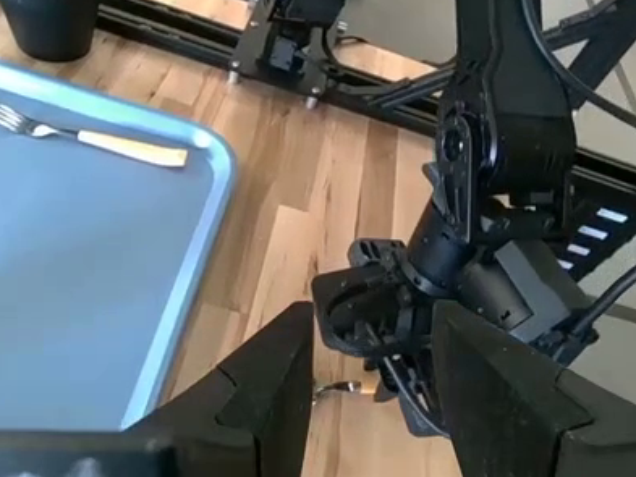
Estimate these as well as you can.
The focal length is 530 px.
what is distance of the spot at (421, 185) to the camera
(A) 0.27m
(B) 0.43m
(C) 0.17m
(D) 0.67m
D
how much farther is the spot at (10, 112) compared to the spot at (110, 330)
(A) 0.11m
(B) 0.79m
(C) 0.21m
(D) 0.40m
A
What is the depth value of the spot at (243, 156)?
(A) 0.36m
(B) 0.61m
B
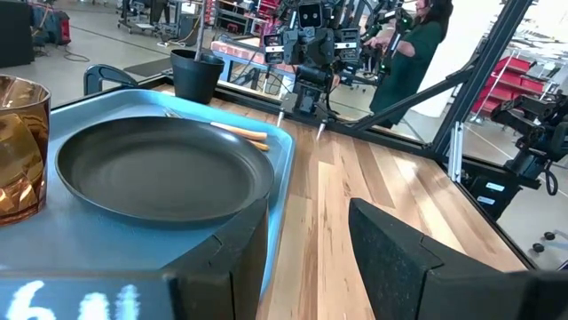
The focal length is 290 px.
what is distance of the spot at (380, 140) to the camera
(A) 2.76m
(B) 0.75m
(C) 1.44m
B
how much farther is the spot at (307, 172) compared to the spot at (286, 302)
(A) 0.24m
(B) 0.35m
A
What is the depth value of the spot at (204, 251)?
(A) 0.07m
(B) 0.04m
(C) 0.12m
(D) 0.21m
A
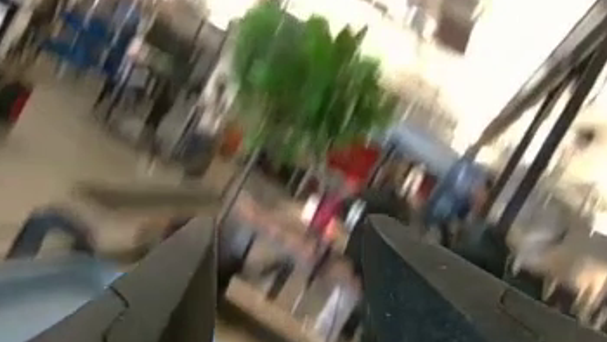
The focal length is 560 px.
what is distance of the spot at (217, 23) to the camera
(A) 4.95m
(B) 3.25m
A
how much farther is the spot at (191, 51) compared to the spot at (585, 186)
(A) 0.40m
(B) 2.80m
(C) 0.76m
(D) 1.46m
C
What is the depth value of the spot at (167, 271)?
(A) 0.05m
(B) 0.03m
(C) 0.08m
C
